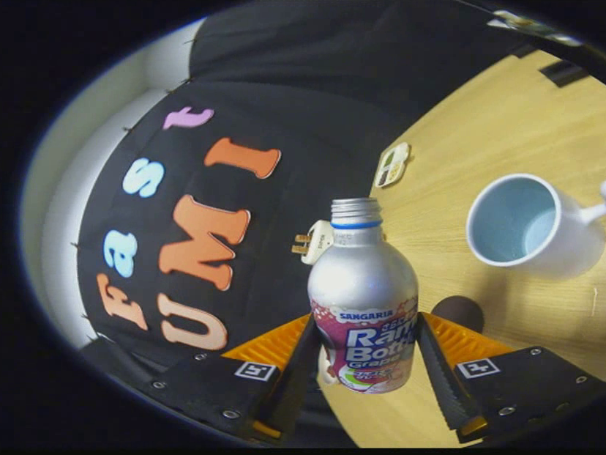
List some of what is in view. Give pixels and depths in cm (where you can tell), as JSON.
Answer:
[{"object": "bottle", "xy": [363, 298], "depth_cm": 9.8}, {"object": "small card", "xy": [392, 164], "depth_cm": 49.7}, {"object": "bench", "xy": [544, 121], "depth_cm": 11.7}, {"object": "cup", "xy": [533, 225]}]

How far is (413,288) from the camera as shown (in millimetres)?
104

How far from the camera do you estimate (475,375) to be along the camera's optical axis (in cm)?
4.9

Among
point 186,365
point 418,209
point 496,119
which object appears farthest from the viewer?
point 418,209

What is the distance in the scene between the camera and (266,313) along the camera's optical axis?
2.512 ft

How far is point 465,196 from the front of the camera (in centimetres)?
23.4

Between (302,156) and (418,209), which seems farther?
(302,156)

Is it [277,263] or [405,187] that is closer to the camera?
[405,187]

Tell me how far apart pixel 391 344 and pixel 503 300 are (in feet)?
0.44

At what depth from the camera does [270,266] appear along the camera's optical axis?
0.77 m

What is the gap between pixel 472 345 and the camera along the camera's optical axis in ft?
0.24

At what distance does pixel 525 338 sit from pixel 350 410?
16.74 inches

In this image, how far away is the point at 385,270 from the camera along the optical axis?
101 mm

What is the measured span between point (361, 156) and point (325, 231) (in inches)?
17.56

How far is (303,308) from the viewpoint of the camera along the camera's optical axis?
773 millimetres

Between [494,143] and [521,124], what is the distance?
0.05 m

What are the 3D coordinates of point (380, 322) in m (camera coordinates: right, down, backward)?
(0.034, 0.050, -0.098)

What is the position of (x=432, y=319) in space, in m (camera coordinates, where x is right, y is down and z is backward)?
(0.070, 0.060, -0.110)
